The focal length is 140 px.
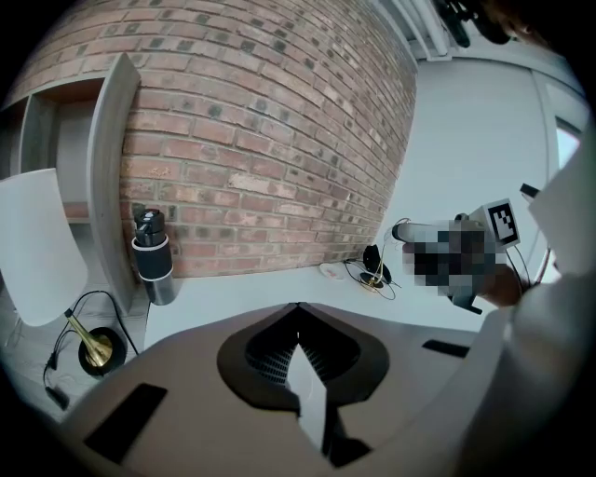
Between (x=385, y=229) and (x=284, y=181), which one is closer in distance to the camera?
(x=284, y=181)

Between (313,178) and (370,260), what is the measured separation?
65.6cm

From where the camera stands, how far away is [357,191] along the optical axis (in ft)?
2.265

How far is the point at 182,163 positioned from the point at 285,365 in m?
0.451

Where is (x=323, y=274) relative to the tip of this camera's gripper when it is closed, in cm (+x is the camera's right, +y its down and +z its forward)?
(13.1, 14.4, 59.1)

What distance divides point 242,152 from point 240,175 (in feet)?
0.221

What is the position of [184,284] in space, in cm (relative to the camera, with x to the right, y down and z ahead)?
(-36.9, 16.1, 38.0)

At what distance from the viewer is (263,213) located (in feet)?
1.549

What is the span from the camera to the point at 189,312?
0.999 ft

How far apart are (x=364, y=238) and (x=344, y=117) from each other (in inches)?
30.09

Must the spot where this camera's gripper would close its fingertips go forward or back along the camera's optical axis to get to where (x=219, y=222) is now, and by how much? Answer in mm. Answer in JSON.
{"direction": "forward", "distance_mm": 294}

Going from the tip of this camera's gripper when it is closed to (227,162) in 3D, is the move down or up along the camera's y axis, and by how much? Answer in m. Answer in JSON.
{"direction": "up", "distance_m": 0.258}

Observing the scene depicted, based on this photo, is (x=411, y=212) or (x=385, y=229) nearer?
(x=411, y=212)

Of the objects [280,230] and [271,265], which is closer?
[280,230]

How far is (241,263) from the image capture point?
50.7 centimetres

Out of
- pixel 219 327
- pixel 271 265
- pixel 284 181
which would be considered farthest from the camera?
pixel 271 265

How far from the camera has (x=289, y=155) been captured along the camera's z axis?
427 mm

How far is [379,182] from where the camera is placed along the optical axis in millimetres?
776

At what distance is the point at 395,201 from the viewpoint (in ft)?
3.086

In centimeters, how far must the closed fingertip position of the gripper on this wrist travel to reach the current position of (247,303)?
37.8

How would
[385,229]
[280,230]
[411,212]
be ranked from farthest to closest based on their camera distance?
[385,229] > [411,212] > [280,230]

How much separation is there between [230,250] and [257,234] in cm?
11.0

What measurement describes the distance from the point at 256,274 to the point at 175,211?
0.374 meters

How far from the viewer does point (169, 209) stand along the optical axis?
307 mm

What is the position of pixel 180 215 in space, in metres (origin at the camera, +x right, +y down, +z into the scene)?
(-0.331, -0.058, 0.331)

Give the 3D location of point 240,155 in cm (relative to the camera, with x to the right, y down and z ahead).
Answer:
(-15.9, -23.0, 35.3)

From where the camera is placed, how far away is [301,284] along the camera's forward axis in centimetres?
57.8
